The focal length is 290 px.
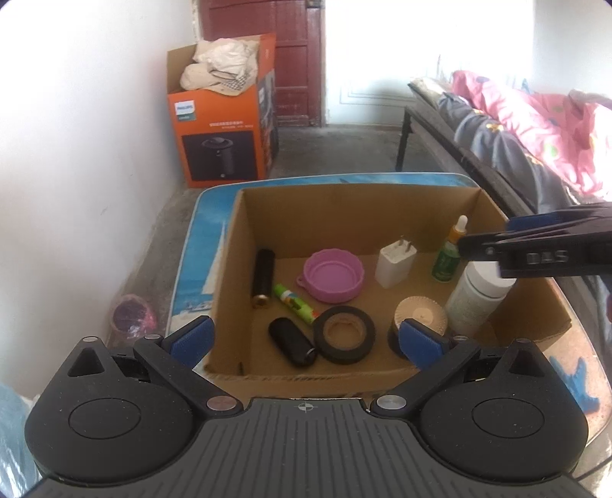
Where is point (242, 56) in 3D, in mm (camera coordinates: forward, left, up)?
(999, 278, 835)

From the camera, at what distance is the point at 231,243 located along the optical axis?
24.6 centimetres

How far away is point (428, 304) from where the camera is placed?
269 mm

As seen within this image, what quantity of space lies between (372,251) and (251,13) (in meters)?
1.808

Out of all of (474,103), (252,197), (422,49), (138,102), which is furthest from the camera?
(422,49)

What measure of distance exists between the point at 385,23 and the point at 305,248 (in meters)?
1.837

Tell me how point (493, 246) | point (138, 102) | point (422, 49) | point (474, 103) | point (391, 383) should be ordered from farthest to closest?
1. point (422, 49)
2. point (138, 102)
3. point (474, 103)
4. point (391, 383)
5. point (493, 246)

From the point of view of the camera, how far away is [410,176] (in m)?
0.540

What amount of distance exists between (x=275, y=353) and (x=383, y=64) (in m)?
1.952

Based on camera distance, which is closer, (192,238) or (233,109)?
(192,238)

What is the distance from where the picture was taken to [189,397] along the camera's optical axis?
6.1cm

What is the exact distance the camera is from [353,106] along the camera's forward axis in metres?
1.804

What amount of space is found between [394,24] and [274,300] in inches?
76.23

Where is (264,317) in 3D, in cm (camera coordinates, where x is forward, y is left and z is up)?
(31.3, 4.8, -7.3)

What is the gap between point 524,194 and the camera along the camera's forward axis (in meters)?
0.488

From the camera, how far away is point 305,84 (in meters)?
1.680

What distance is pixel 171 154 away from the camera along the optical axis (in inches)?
49.57

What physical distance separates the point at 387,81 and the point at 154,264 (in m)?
1.790

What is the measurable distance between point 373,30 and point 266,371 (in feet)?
6.457

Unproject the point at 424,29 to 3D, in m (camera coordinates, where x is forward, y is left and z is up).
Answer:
(1.359, -0.780, 1.478)

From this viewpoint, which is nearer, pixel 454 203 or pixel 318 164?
pixel 454 203

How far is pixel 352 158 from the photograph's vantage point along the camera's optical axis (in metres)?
1.563

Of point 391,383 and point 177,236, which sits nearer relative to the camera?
point 391,383
